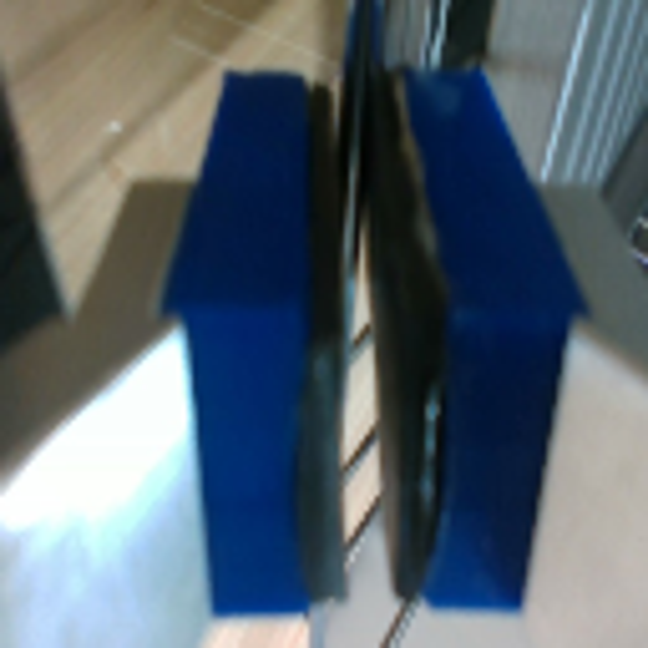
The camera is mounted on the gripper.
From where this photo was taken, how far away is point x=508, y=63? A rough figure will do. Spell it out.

two hundred seventy-six millimetres

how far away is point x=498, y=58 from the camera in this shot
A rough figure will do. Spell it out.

two hundred seventy-seven millimetres

